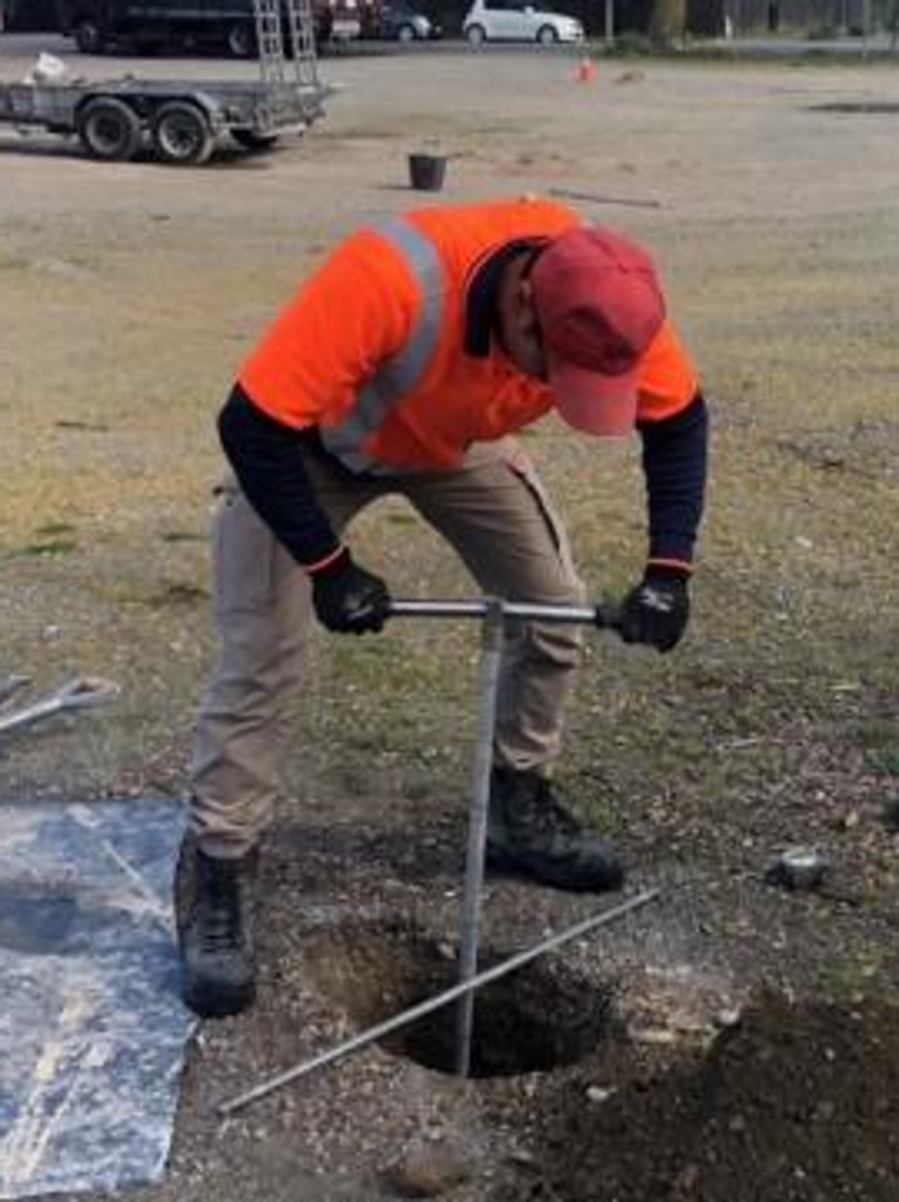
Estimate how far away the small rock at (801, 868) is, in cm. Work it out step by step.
Edge pixels: (767, 868), (829, 868)
Physical size ≈ 13.6 cm
Size in pixels = 829 - 767 = 62 px
Focal length ≈ 1980 px
Depth = focal length × physical size / size in pixels = 1980 × 13.6 / 62 = 434.3 cm
